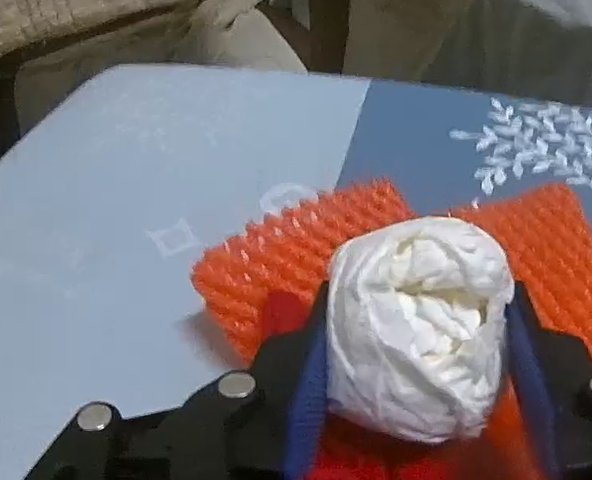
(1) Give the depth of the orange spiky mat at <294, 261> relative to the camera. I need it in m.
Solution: 0.196
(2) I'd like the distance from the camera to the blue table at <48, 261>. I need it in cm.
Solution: 26.0
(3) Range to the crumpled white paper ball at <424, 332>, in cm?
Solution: 9.6
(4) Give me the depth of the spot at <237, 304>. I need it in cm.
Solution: 18.9
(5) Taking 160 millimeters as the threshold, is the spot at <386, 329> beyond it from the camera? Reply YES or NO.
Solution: NO
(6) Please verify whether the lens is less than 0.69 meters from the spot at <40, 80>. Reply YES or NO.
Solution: NO
